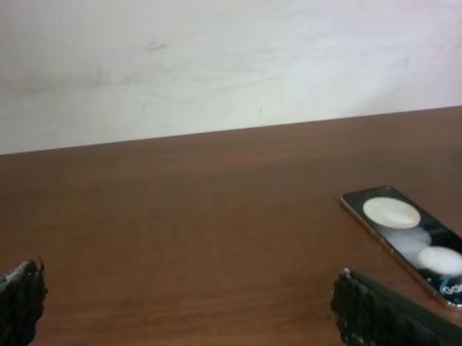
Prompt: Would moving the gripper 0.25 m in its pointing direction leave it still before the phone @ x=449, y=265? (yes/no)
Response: No.

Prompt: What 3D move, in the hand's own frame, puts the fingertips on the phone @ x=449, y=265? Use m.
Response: 0.237 m to the right / 0.131 m down / 0.150 m forward.

